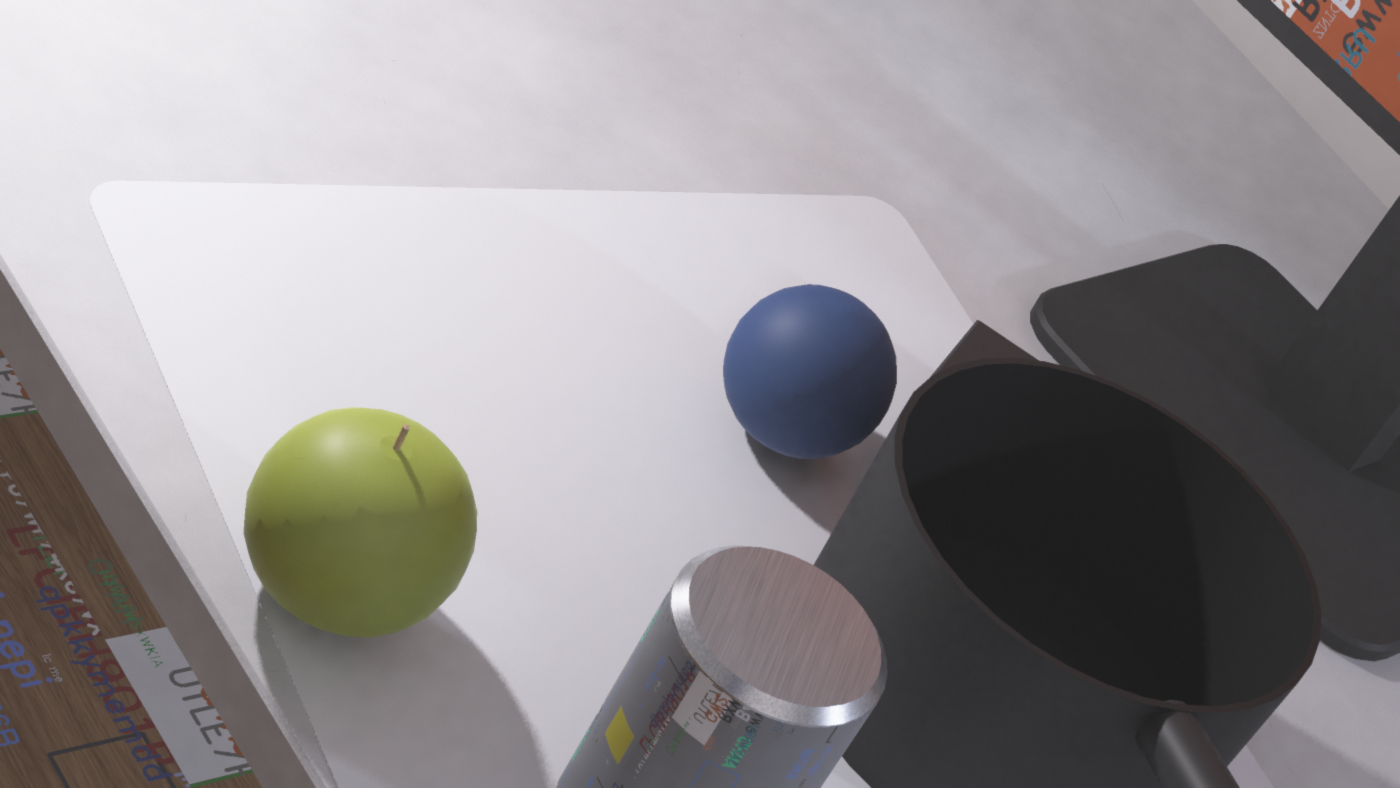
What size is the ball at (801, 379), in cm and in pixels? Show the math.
Real size ≈ 6.6 cm
Endpoints: (749, 432), (871, 310)
Size in pixels = sqrt((871 - 749)^2 + (432 - 310)^2) = 173 px
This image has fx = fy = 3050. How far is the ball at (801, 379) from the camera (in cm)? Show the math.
Depth = focal length * real size / size in pixels = 3050 * 6.6 / 173 = 116.4 cm
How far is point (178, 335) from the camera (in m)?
1.103
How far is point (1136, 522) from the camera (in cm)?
117.3
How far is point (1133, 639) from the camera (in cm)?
118.8
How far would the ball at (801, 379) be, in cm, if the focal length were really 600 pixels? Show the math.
Depth = focal length * real size / size in pixels = 600 * 6.6 / 173 = 22.9 cm
